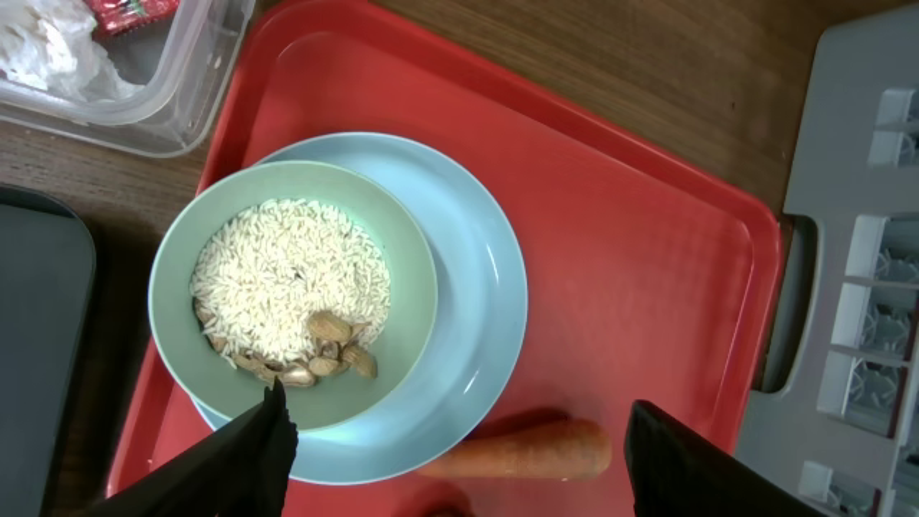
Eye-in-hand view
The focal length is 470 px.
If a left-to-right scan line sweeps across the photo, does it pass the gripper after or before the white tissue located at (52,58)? after
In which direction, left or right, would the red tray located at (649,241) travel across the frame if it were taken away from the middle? right
